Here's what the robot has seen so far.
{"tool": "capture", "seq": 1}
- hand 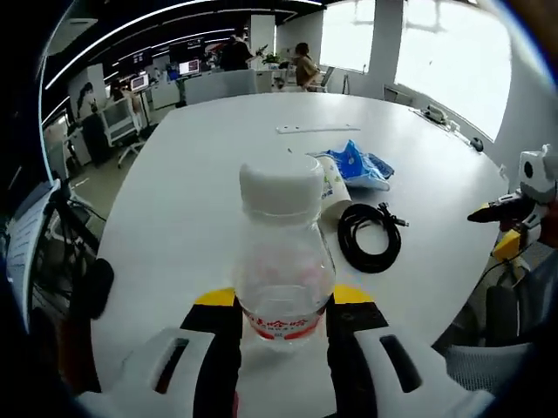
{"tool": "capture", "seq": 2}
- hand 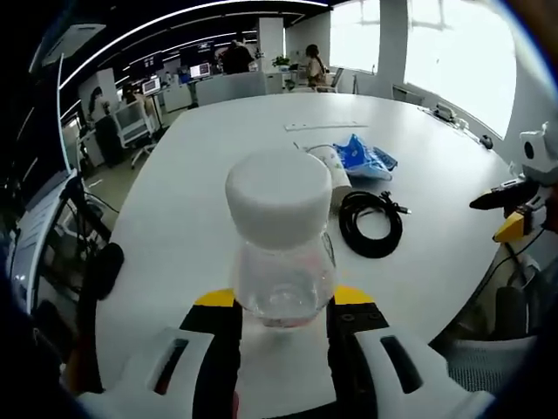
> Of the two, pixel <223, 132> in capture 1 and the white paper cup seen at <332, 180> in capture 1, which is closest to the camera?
The white paper cup seen at <332, 180> in capture 1.
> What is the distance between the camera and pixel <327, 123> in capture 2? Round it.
Approx. 55 centimeters.
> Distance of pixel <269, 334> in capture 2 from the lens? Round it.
Approx. 16 centimeters.
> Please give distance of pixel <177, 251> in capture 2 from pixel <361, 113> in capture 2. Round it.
Approx. 80 centimeters.
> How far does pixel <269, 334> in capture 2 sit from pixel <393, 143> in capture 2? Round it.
Approx. 58 centimeters.
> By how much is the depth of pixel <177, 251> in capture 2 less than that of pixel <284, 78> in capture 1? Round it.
244 centimeters.
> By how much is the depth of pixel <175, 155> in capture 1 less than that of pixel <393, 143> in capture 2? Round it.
6 centimeters.
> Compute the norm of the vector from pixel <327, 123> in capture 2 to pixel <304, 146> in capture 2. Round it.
Approx. 21 centimeters.
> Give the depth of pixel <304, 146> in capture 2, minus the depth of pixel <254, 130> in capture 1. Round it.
-8 centimeters.
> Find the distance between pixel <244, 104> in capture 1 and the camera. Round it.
Approx. 73 centimeters.
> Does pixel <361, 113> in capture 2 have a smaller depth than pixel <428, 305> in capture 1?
No.
